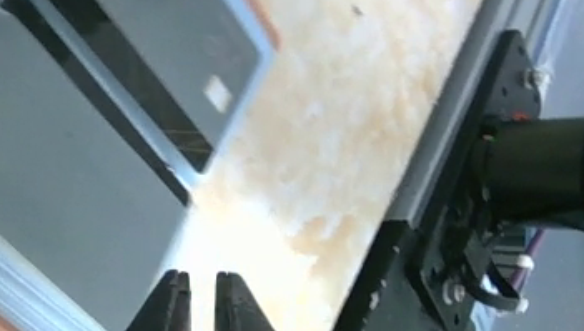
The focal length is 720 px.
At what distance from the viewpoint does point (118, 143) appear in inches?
7.78

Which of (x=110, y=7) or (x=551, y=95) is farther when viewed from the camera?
(x=551, y=95)

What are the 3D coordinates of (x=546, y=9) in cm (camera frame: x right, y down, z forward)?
(18.0, -11.2, 54.9)

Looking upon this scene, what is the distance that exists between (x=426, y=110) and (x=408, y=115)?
0.86 inches

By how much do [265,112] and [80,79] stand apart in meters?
0.10

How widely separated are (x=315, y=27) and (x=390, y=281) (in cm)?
13.2

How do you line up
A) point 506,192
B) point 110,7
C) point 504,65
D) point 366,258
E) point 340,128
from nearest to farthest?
point 110,7 < point 340,128 < point 366,258 < point 506,192 < point 504,65

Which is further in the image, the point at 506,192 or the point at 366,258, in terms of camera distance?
the point at 506,192

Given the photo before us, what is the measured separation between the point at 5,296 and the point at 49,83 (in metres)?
0.06

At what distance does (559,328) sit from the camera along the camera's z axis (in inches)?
23.01

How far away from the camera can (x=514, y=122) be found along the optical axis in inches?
16.86

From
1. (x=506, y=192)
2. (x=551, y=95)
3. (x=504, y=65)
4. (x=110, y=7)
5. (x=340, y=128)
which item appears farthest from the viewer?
(x=551, y=95)

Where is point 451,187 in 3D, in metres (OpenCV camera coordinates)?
(0.083, 0.012, 0.399)

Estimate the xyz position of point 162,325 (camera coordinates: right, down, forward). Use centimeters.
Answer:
(-2.0, 2.5, 10.9)

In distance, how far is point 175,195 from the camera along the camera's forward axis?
0.22 meters

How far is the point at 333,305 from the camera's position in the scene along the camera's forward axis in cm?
32.1

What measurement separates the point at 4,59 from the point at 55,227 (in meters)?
0.04

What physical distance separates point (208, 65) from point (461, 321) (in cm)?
24.3

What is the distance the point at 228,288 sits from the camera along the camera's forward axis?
137 millimetres

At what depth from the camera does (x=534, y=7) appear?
52.7 cm

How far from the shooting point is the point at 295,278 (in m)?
0.30

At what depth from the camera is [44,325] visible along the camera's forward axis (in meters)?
0.17

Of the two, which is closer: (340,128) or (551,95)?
(340,128)
